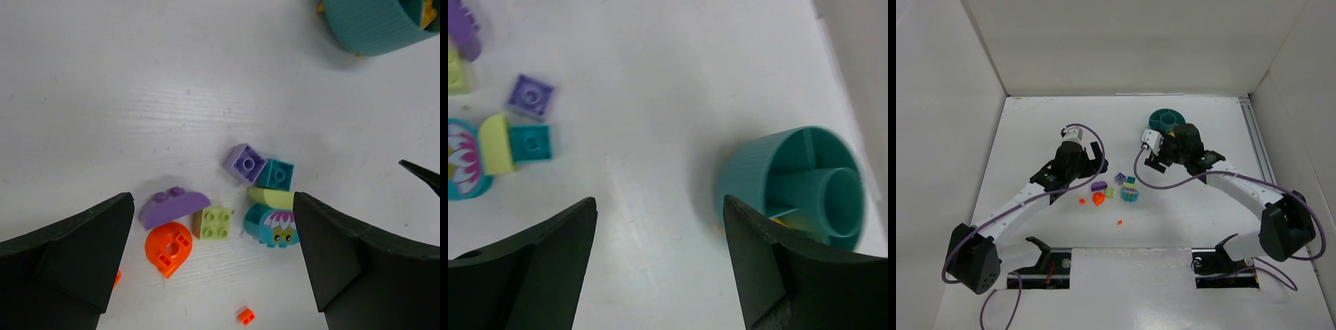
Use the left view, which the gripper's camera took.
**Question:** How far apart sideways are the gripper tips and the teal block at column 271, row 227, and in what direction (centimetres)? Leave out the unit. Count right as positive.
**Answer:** 5.9

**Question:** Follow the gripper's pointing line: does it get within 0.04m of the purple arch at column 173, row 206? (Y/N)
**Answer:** N

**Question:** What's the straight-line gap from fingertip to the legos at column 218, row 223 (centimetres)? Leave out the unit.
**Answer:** 12.7

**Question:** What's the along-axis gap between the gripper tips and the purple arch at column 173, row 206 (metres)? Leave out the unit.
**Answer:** 0.043

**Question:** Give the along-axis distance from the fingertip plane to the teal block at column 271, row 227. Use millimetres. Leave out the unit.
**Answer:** 49

